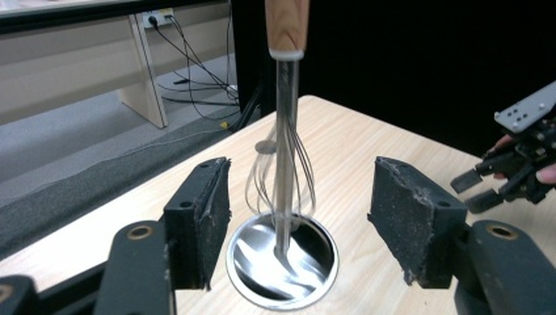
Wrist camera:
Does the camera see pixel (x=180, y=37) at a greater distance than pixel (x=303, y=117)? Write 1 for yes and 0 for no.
1
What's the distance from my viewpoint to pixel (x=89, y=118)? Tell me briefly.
About 1.87 meters.
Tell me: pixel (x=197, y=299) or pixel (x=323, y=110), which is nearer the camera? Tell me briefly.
Pretty sure it's pixel (x=197, y=299).
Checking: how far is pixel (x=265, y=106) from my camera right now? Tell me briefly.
Estimated at 1.75 meters.
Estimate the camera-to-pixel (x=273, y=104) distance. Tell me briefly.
1.75 meters.
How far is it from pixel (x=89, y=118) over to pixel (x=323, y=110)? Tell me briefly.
Estimated: 1.81 meters.
